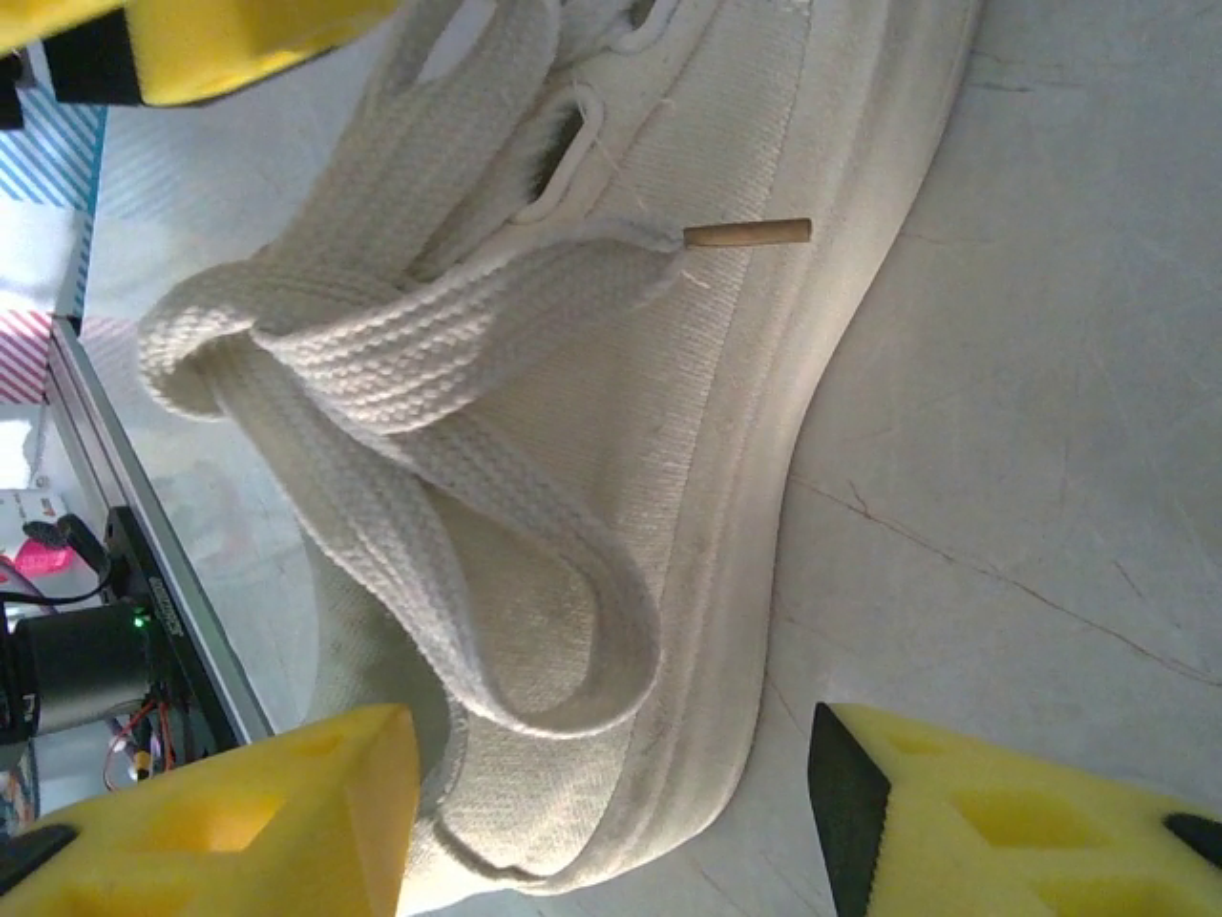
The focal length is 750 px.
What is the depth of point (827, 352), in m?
0.150
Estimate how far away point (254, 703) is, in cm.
36.1
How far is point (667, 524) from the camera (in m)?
0.134
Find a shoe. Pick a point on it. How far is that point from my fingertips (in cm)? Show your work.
Where the fingertips would meet: pixel (614, 744), depth ≈ 9.3 cm
Shoe: pixel (575, 530), depth ≈ 11.4 cm
Ahead = object depth - fingertip depth = 11.4 - 9.3 = 2.1 cm
Right of the fingertips ≈ -0.5 cm
Down from the fingertips ≈ -2.5 cm
Straight-line distance = √(ahead² + right² + down²) = √(2.1² + (-0.5)² + (-2.5)²) = 3.3 cm
